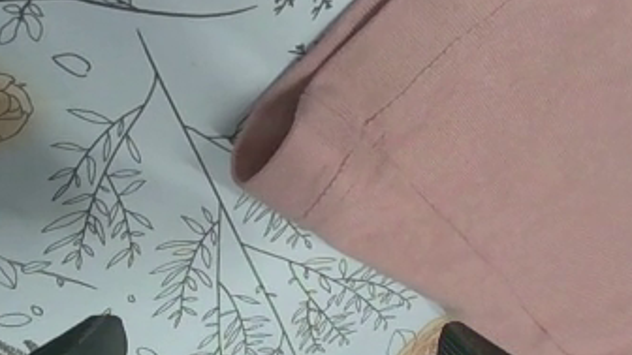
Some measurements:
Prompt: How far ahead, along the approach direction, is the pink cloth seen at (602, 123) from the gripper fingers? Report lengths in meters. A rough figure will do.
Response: 0.07

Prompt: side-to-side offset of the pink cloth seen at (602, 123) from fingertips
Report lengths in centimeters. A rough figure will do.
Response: right 8

